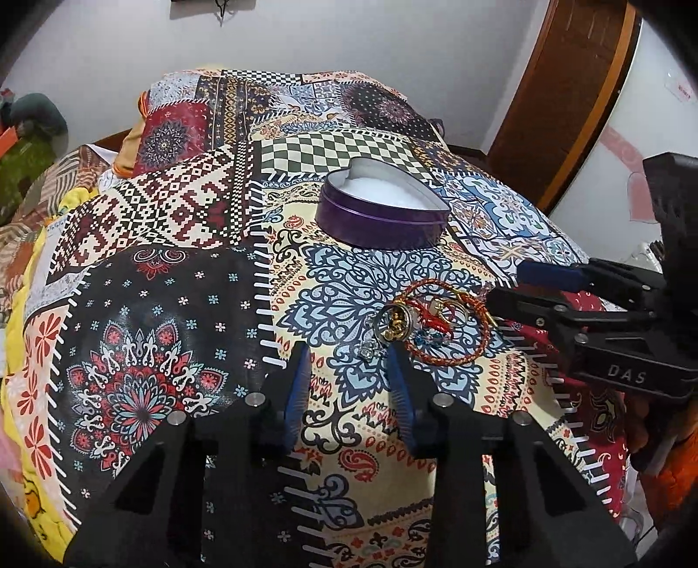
> How far away from the viewer does the point at 212,163 sit (cm)? Just the number.
23.1
> For this photo, is the point at 192,78 or the point at 488,119 closer to the camera?
point at 192,78
> Can you tell how far the point at 457,132 is from the camera (cm)? Just the number.
173.3
> Okay, the point at 325,399 versus the point at 511,184: which one's closer to the camera?
point at 325,399
> Quick check: how far is the point at 412,481 from the point at 325,399 (cm)? Just the number.
5.5
> Compute the depth of the point at 412,481 in camera coordinates. I need it in cm. Just the number.
8.9
